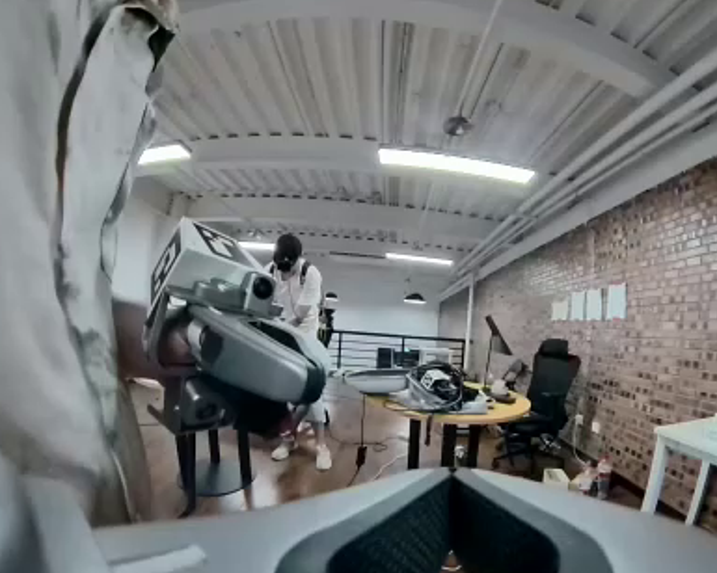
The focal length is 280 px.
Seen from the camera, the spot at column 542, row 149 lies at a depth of 2.194m.
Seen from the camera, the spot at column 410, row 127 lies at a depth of 2.487m.
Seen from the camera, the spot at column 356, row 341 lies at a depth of 5.349m.
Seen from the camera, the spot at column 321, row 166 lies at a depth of 2.910m.
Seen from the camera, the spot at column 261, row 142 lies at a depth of 2.960m.
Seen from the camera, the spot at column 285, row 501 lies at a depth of 1.506m.
